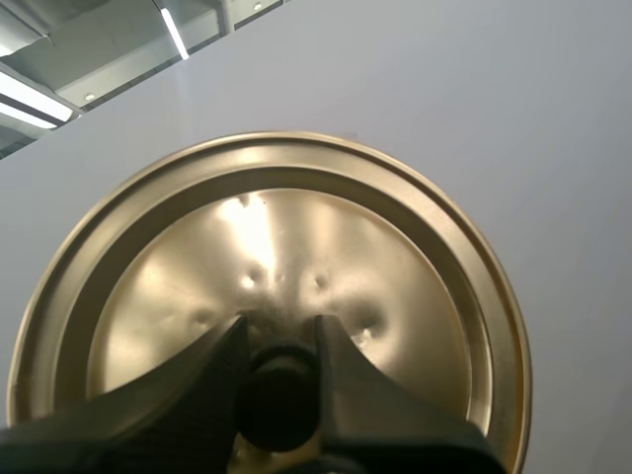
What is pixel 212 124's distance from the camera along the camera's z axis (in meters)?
0.33

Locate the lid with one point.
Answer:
[297,248]

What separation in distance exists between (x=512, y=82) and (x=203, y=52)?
0.28 m

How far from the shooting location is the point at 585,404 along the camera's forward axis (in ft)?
1.00

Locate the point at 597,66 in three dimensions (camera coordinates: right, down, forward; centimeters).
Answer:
(25.6, -15.2, 35.2)

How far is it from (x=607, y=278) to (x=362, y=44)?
0.963ft

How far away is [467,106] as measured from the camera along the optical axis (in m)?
0.34

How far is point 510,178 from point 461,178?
0.04 meters

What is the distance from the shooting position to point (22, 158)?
321 millimetres

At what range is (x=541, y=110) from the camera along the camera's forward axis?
0.34 m

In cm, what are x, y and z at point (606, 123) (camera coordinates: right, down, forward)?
(25.7, -9.7, 34.3)

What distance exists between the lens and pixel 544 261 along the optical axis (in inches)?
12.66

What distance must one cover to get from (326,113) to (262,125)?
0.06m

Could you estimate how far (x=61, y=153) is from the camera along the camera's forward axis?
322 millimetres

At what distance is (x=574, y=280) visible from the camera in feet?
1.05
